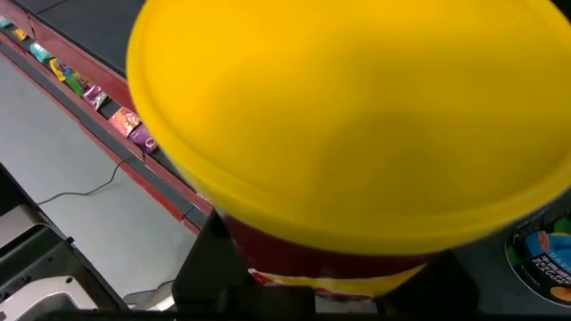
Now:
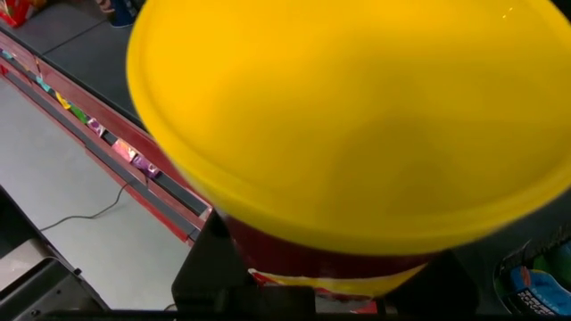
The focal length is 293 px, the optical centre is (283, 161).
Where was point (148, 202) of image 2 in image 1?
[144, 181]
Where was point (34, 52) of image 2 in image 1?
[28, 11]
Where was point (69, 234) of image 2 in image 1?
[63, 210]
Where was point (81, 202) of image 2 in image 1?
[76, 179]
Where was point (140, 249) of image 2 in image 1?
[135, 227]
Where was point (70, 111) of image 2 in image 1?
[65, 83]
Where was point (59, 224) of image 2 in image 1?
[52, 200]
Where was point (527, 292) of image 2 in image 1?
[544, 258]
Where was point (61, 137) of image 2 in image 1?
[55, 113]
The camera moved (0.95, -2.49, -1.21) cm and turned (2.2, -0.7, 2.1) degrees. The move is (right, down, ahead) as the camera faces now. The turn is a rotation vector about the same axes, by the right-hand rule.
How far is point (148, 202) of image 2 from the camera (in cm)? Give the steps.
In image 1: (144, 181)
Lens distortion: small
Corrected for the turn = (144, 181) rotated by (-2.2, 0.7, -2.1) degrees = (149, 197)
Parallax in y = 197 - 202 = -5 px, too small to triangulate
Depth by eye: about 127.9 cm
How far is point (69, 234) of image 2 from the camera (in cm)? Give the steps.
In image 1: (63, 210)
Lens distortion: small
Corrected for the turn = (63, 210) rotated by (-2.2, 0.7, -2.1) degrees = (69, 229)
Parallax in y = 229 - 234 = -5 px, too small to triangulate
Depth by eye: about 134.8 cm
